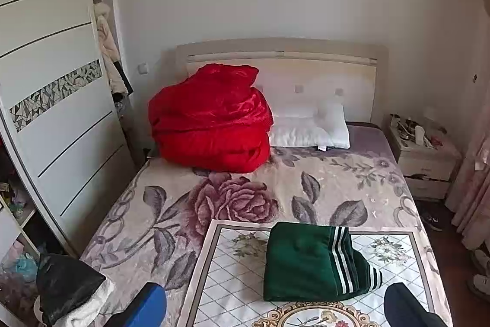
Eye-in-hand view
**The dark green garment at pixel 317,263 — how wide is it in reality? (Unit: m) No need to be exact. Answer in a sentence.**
The dark green garment at pixel 317,263 is approximately 0.35 meters in width.

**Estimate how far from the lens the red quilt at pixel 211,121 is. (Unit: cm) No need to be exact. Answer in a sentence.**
From where the picture was taken, the red quilt at pixel 211,121 is about 117 centimeters away.

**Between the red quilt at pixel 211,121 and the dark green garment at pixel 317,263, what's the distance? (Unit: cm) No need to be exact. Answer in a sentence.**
The actual distance between the red quilt at pixel 211,121 and the dark green garment at pixel 317,263 is close to 80 centimeters.

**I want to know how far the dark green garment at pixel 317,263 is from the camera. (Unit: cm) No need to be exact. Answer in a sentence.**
The dark green garment at pixel 317,263 lies at roughly 84 centimeters from the camera.

